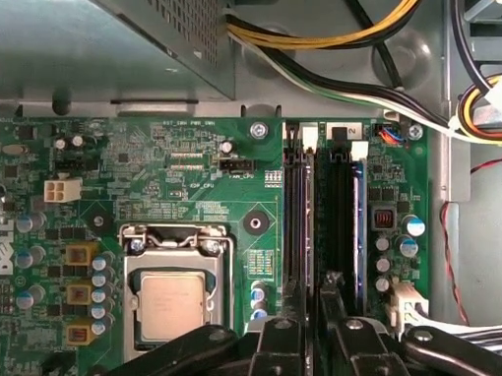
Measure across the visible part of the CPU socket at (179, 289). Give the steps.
Real size ≈ 5.0 cm
Edges: (123, 292), (232, 288)
Size in pixels = sqrt((232 - 123)^2 + (292 - 288)^2) = 109 px
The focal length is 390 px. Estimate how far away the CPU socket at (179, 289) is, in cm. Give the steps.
Distance = focal length * real size / size in pixels = 390 * 5.0 / 109 = 17.9 cm
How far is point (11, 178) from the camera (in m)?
0.186
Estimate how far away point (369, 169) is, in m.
0.173
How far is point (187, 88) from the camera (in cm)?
15.4
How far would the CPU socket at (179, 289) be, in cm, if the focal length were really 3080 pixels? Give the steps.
Distance = focal length * real size / size in pixels = 3080 * 5.0 / 109 = 141.3 cm
